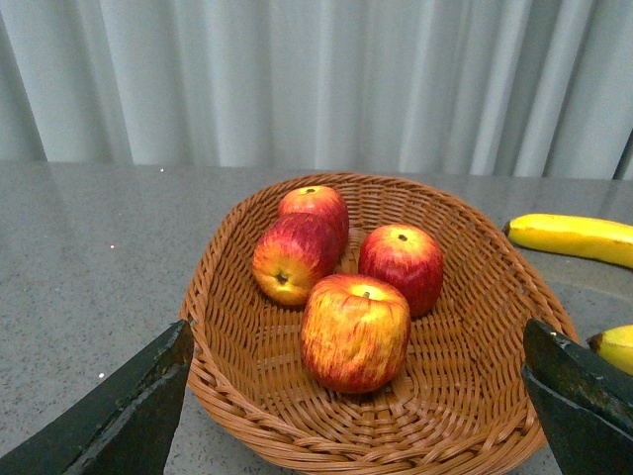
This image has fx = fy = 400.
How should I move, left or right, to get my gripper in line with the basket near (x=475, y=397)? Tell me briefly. Easy: right.
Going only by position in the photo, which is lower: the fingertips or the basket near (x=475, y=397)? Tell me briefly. In the photo, the basket near (x=475, y=397) appears lower than the fingertips.
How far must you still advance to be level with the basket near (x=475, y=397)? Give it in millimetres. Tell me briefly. Around 90mm to go.
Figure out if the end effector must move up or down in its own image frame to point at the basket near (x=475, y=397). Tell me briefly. Move down in the image.
